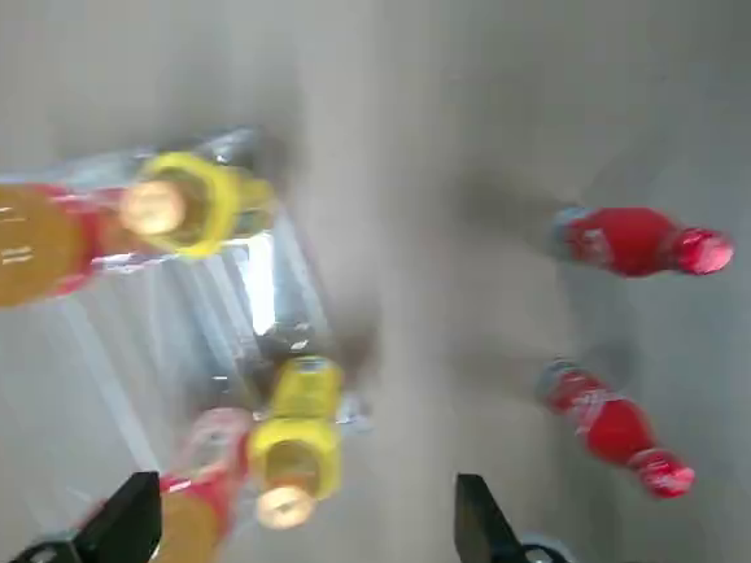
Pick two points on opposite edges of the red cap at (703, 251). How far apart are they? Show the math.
Real size: about 2.8 cm
Edges: (703, 228), (703, 274)
Size in the image = 274 - 228 = 46 px
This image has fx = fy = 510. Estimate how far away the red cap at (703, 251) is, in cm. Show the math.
Depth = focal length * real size / size in the image = 510 * 2.8 / 46 = 31.0 cm
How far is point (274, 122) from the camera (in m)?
0.467
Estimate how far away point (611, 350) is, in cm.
50.2
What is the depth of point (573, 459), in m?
0.530
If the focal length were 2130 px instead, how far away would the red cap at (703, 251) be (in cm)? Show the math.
Depth = focal length * real size / size in the image = 2130 * 2.8 / 46 = 129.7 cm
